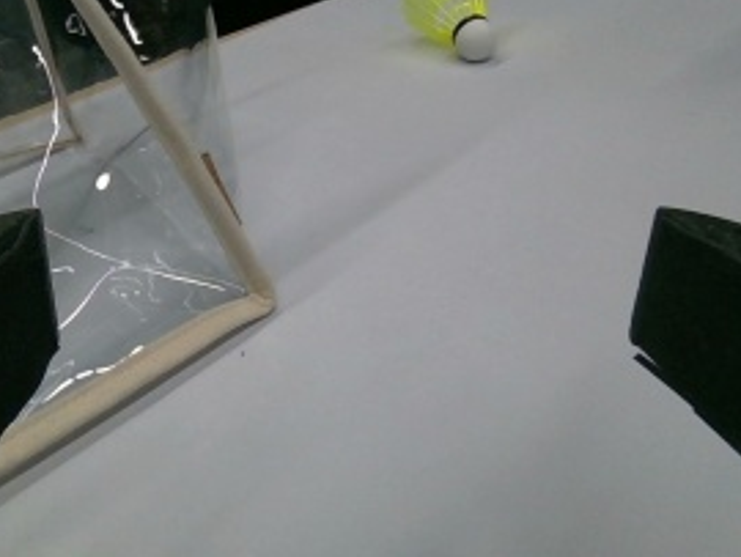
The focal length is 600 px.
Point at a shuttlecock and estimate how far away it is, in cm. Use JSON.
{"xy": [456, 4], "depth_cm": 40.9}
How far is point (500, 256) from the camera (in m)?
0.225
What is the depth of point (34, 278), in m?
0.083
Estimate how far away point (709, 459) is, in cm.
14.7
